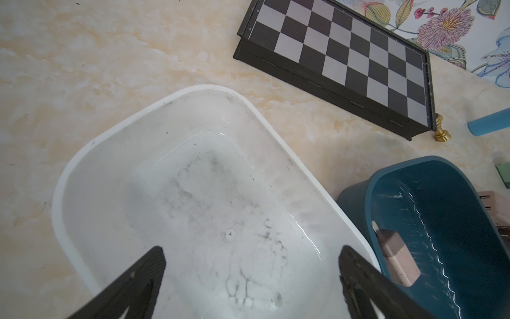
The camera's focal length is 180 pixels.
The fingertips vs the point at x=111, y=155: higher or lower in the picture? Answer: In the picture, the fingertips appear lower than the point at x=111, y=155.
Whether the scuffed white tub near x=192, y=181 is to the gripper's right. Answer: no
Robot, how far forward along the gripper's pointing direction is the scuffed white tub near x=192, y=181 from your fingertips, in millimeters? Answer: Looks like 102 millimeters.
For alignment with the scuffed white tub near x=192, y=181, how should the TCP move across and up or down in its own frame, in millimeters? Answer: It's 67 millimeters to the left and 24 millimeters down in the gripper's frame.
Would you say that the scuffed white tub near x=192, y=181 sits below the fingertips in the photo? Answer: No.
